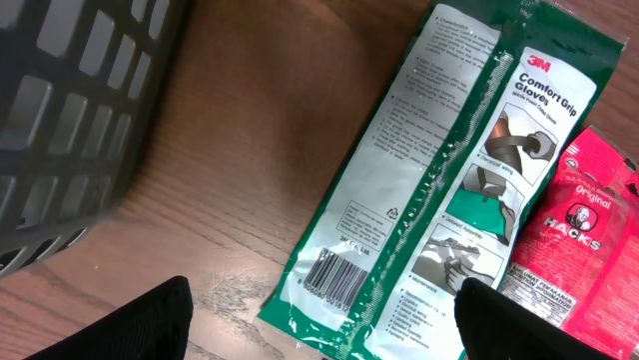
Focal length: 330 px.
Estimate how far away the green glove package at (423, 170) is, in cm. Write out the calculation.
Real size ≈ 12.6 cm
Edges: (360, 136), (520, 223)
Size in pixels = √((520 − 360)² + (223 − 136)²) = 182 px
Distance = focal length × real size / size in pixels = 330 × 12.6 / 182 = 22.8 cm
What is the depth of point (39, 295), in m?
0.230
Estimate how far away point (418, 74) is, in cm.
23.1
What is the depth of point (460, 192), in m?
0.223
